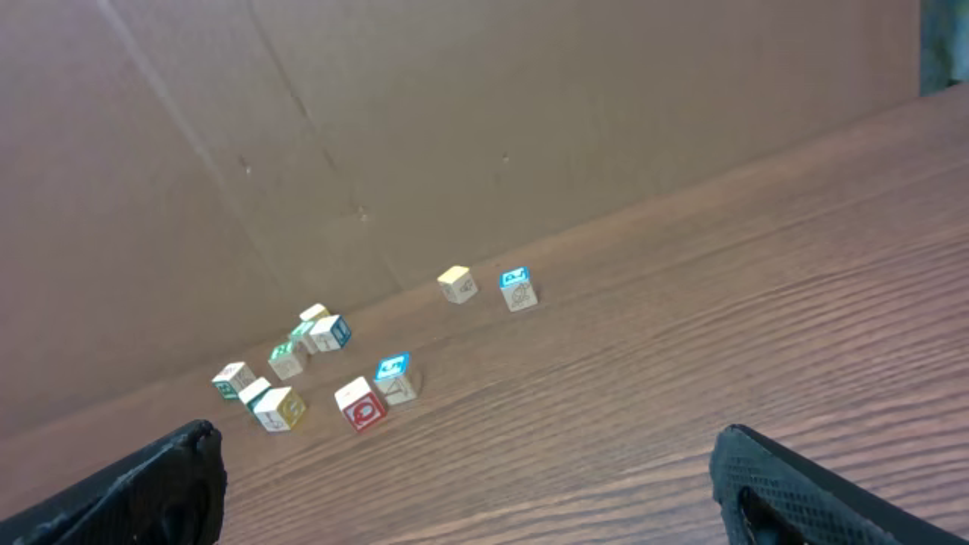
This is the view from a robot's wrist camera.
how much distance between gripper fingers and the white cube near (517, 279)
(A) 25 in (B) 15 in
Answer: B
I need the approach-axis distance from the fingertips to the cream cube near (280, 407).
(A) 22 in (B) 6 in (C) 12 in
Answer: C
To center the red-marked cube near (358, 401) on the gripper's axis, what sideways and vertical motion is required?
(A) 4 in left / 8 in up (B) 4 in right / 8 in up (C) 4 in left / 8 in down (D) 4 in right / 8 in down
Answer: C
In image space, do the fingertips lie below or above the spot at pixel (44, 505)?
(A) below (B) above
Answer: B
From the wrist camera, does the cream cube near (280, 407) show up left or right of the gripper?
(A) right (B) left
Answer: B
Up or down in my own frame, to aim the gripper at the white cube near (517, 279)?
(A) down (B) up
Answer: A
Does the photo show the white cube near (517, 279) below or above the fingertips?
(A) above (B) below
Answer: A
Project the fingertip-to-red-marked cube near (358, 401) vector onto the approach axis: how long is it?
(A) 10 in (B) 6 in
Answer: A
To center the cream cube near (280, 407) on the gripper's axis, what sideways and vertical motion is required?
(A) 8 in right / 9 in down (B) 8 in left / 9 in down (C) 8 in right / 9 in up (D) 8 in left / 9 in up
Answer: B
